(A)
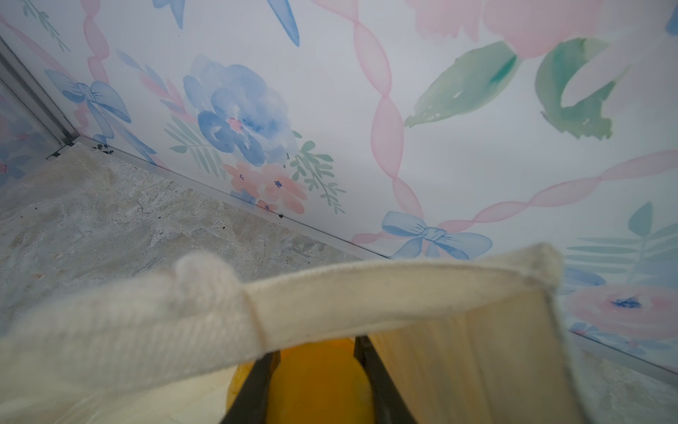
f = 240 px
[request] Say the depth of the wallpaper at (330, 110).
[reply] about 26.8 cm
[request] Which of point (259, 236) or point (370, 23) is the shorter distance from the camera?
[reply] point (370, 23)
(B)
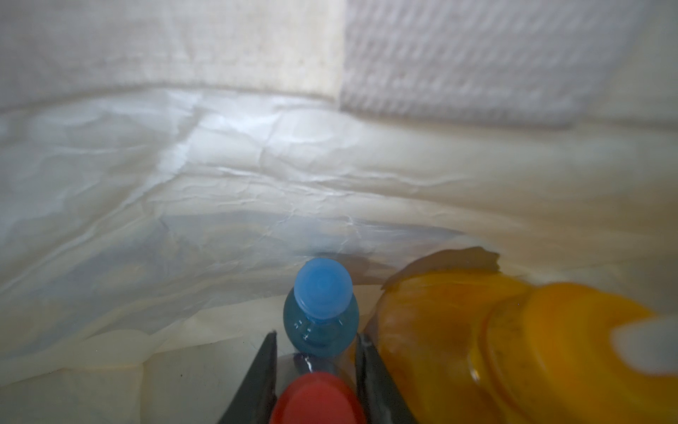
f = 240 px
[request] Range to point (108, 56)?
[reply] about 4.5 cm
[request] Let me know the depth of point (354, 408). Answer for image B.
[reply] about 7.2 cm
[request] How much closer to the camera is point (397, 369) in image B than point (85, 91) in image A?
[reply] 26.9 cm
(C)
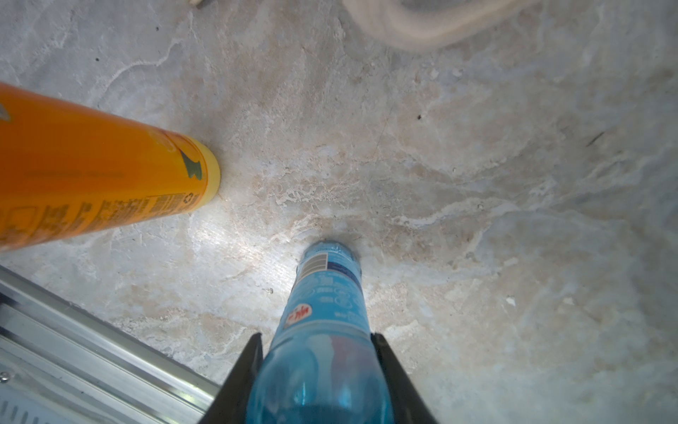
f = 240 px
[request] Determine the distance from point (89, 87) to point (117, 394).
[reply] about 25.2 cm
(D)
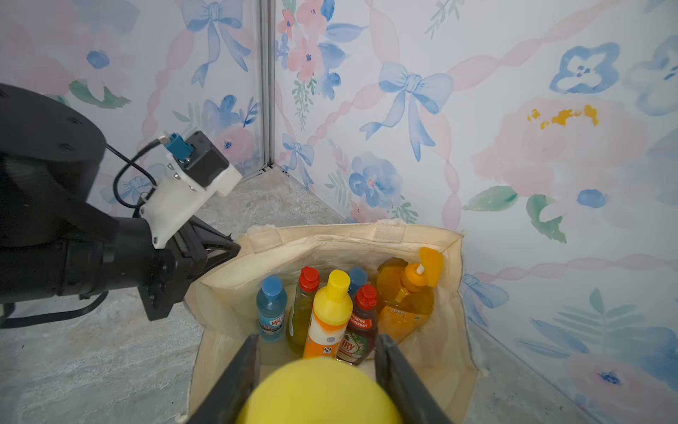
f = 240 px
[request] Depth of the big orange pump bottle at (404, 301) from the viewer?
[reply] about 36.6 cm
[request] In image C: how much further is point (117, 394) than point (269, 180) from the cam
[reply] about 3.1 cm
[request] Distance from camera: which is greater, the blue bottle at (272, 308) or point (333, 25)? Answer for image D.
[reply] point (333, 25)
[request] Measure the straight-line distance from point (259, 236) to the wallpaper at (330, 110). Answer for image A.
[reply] about 22.0 cm
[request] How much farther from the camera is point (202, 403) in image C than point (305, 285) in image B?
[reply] 8.9 cm
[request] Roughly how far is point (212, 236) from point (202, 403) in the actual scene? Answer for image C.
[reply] about 14.4 cm
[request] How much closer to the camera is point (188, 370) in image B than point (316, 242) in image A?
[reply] 15.7 cm
